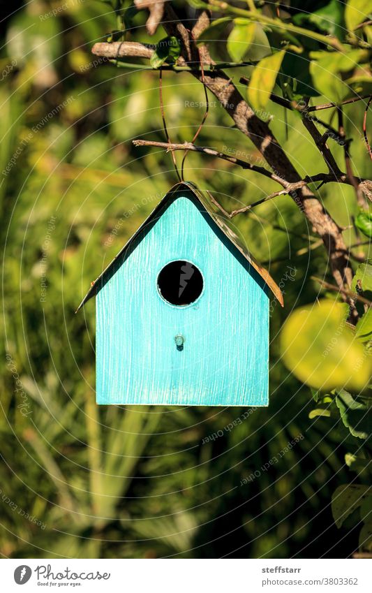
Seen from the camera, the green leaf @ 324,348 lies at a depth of 73.0 cm.
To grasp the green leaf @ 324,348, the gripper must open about 5.6 cm.
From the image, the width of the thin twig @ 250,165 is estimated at 0.5 cm.
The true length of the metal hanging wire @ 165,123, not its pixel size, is 9.4 cm.
